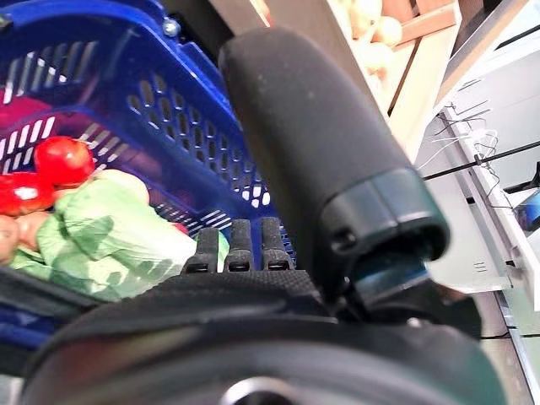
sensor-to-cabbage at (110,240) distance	28.3 centimeters
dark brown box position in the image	No dark brown box in this image
